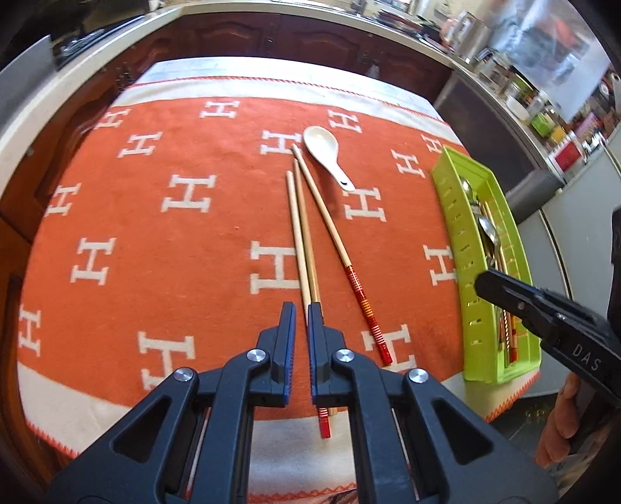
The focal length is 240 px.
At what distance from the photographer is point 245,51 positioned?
2.141 ft

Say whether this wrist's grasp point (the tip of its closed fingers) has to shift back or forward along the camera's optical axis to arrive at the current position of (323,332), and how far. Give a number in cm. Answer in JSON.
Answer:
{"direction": "back", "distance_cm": 3.5}

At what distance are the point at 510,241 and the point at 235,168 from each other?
36.8cm

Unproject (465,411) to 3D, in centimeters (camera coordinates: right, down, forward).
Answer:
(4.9, 5.1, 4.6)

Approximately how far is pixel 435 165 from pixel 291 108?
233 mm

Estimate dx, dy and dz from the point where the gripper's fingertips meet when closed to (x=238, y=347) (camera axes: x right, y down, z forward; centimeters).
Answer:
(-4.8, 3.9, 2.4)

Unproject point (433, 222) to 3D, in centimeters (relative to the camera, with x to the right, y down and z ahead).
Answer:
(15.3, -2.6, 25.5)

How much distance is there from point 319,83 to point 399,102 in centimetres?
18.1

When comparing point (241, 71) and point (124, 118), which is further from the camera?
point (241, 71)

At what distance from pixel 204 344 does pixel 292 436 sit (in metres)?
0.09

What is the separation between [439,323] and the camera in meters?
0.20

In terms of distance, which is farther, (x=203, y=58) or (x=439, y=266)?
(x=203, y=58)

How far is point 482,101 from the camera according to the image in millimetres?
609

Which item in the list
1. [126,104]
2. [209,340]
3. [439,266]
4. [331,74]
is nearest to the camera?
[209,340]

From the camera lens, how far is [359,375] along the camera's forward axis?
0.07 m

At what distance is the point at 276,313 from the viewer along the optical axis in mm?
172

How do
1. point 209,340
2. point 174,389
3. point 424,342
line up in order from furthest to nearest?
point 424,342 > point 209,340 > point 174,389

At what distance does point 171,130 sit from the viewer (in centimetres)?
23.5

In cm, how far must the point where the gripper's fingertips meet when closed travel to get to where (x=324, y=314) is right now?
5.5

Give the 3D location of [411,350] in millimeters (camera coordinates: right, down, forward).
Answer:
(93, 93, 179)

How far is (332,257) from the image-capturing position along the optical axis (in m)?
0.20

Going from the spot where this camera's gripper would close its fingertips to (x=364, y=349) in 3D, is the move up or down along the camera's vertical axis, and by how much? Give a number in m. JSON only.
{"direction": "down", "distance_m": 0.049}

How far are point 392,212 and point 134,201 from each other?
265 millimetres

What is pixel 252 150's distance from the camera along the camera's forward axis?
0.24 metres

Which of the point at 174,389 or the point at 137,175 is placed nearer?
the point at 174,389

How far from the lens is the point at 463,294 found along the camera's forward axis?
210 millimetres

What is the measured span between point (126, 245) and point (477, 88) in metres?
1.13
